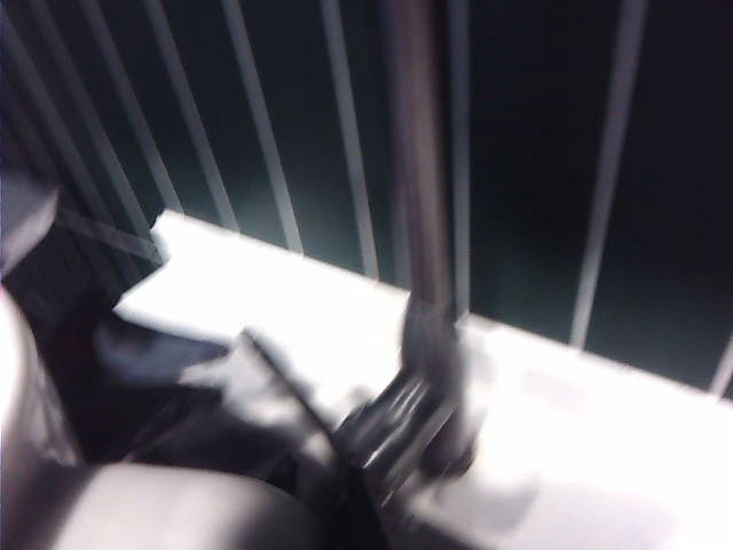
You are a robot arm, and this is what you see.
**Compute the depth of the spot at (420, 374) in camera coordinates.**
~284 mm.

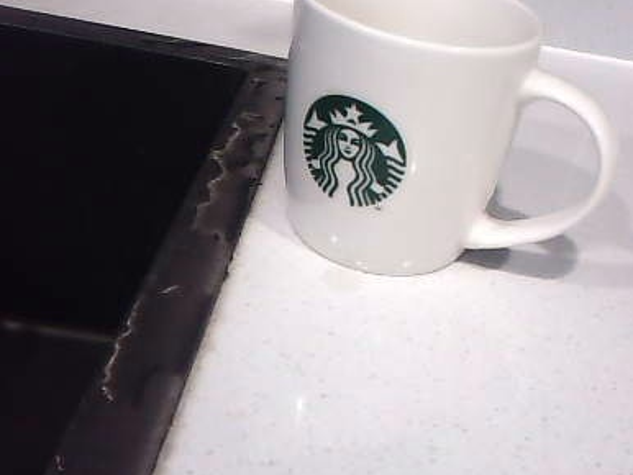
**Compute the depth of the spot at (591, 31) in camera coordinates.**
~499 mm.

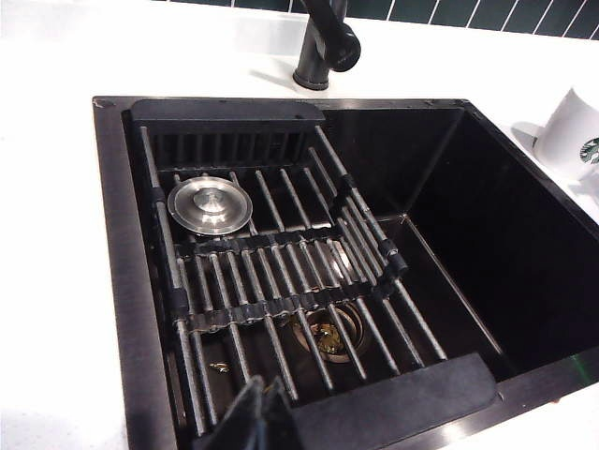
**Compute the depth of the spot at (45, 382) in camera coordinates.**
~243 mm.

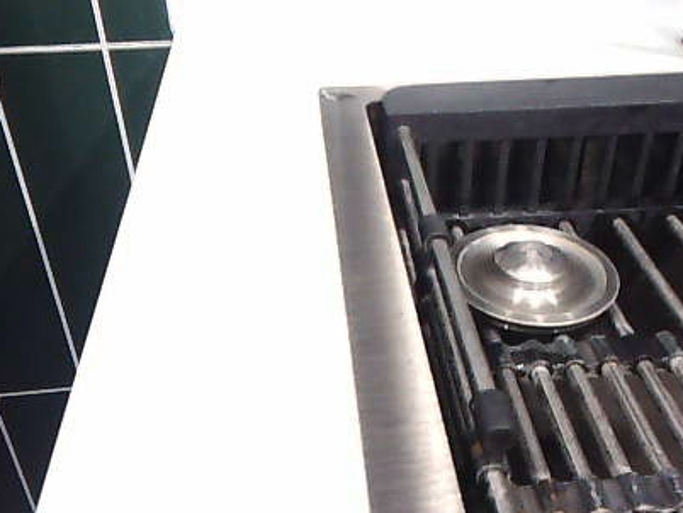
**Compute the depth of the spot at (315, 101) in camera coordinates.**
~430 mm.

